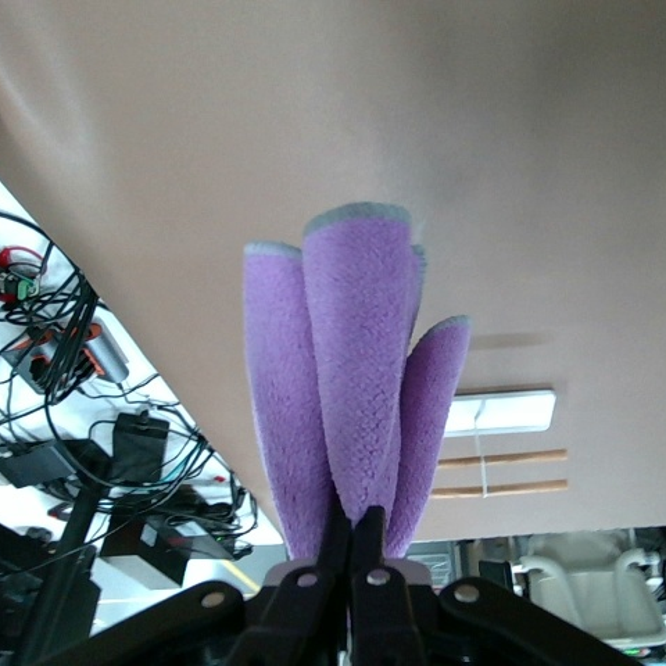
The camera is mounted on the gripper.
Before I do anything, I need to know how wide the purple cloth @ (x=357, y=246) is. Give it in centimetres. 2.7 cm
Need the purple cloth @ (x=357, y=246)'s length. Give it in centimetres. 9.0 cm
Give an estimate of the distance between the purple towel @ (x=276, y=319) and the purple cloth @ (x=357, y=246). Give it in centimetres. 3.6 cm
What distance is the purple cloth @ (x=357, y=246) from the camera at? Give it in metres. 0.161 m
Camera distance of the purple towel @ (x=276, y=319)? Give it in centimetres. 17.1 cm
